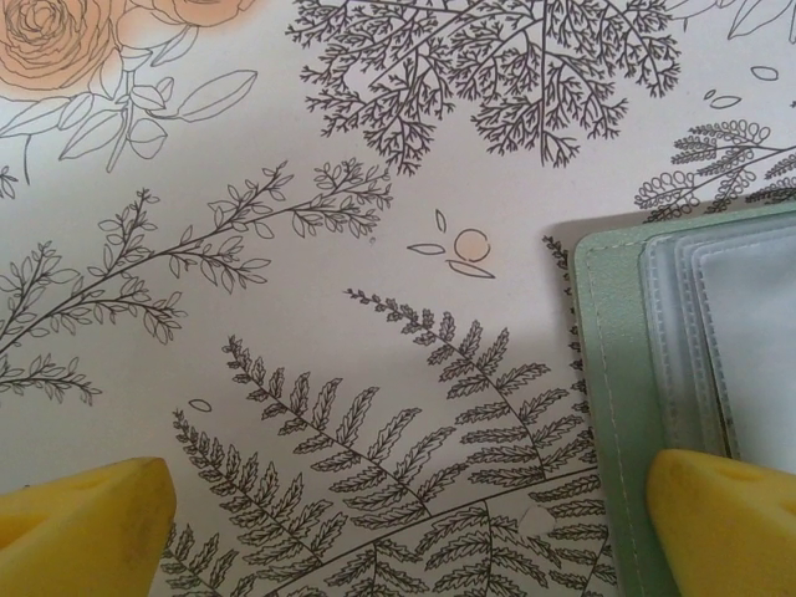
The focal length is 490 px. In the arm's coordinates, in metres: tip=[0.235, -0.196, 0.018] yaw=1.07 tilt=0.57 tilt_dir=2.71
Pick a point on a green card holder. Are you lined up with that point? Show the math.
Green card holder: at (628, 417)
Going straight down, the gripper lands at: (413, 468)
Error right in the picture ≈ 0.043 m
Error up in the picture ≈ 0.010 m
Picture right, in the arm's axes = (cos(yaw), sin(yaw)) = (cos(1.07), sin(1.07)) = (0.480, 0.877)
Picture up, in the arm's axes = (-sin(yaw), cos(yaw)) = (-0.877, 0.480)
Move = error right × picture right + error up × picture up = 0.043 × (0.480, 0.877) + 0.010 × (-0.877, 0.480) = (0.012, 0.043) m
Target = tip + move = (0.235, -0.196) + (0.012, 0.043) = (0.247, -0.153) m
Length of the move = √(0.012² + 0.043²) = 0.045 m
Lined up (within 0.02 m)? 0.045 ≥ 0.02, so no
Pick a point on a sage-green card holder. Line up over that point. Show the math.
Sage-green card holder: at (639, 289)
Going straight down, the gripper lands at: (413, 468)
Error right in the picture ≈ 0.047 m
Error up in the picture ≈ 0.036 m
Picture right, in the arm's axes = (cos(yaw), sin(yaw)) = (cos(1.07), sin(1.07)) = (0.480, 0.877)
Picture up, in the arm's axes = (-sin(yaw), cos(yaw)) = (-0.877, 0.480)
Move = error right × picture right + error up × picture up = 0.047 × (0.480, 0.877) + 0.036 × (-0.877, 0.480) = (-0.009, 0.058) m
Target = tip + move = (0.235, -0.196) + (-0.009, 0.058) = (0.226, -0.138) m
Length of the move = √((-0.009)² + 0.058²) = 0.059 m
Already lined up (within 0.02 m)? 0.059 ≥ 0.02, so no
